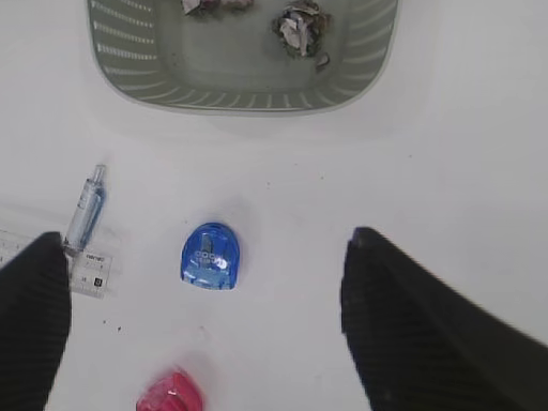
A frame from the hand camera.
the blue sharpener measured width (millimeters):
36
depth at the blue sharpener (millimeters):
332
